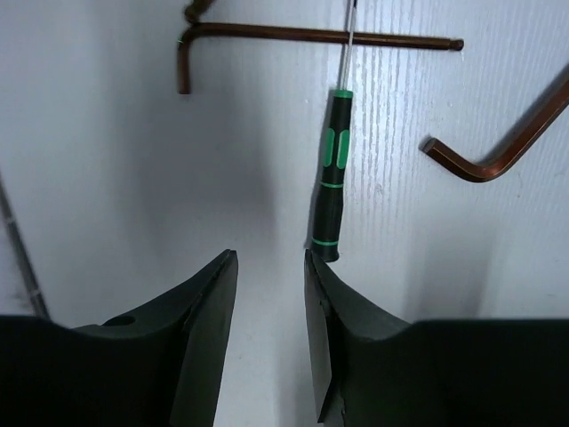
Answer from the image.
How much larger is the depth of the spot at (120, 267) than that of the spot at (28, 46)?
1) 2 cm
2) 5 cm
2
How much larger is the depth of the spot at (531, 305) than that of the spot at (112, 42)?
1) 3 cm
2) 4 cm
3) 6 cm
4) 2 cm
3
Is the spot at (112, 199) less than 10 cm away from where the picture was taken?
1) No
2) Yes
1
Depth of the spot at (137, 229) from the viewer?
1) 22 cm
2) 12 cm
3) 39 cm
1
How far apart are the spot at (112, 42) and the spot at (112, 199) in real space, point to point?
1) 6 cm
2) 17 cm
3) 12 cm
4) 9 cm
4
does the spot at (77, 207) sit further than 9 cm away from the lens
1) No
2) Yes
2
